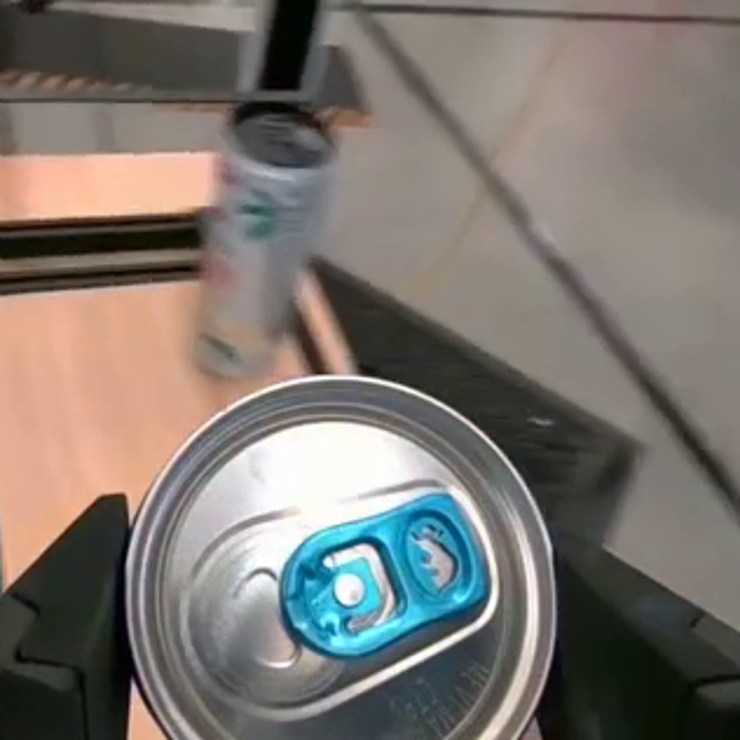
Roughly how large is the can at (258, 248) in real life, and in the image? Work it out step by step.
Actual size: about 15.3 cm
Endpoints: (232, 374), (289, 106)
Size in the image = sqrt((289 - 232)^2 + (374 - 106)^2) = 274 px
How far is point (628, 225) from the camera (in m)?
2.346
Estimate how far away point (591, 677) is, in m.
0.080
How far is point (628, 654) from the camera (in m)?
0.073
